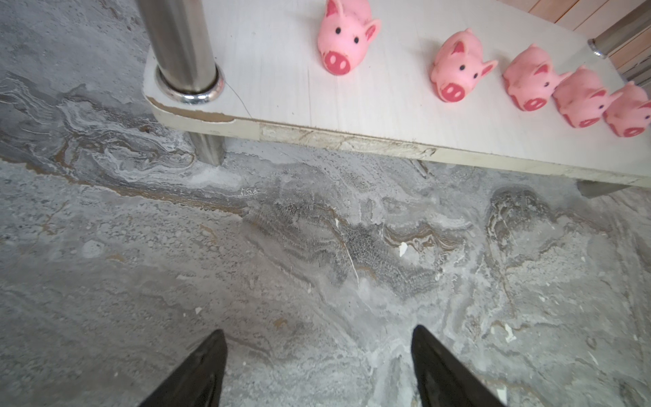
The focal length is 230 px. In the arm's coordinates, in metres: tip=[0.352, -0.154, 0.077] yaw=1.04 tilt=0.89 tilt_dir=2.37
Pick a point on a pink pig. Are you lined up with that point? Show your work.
Pink pig: at (349, 28)
Going straight down, the gripper lands at: (292, 326)
Offset right in the image: about 0.007 m
Offset up in the image: about 0.143 m
Image right, in the arm's axes = (cos(yaw), sin(yaw)) = (cos(1.04), sin(1.04)) = (0.506, 0.862)
Image up, in the arm's axes = (-sin(yaw), cos(yaw)) = (-0.862, 0.506)
Move = offset right * image right + offset up * image up = 0.007 * (0.506, 0.862) + 0.143 * (-0.862, 0.506) = (-0.120, 0.078) m
Target = tip + move = (0.352, -0.154) + (-0.120, 0.078) = (0.232, -0.076) m
Length of the move = sqrt((-0.120)^2 + 0.078^2) = 0.143 m
Lined up (within 0.02 m)? 0.143 >= 0.02, so no
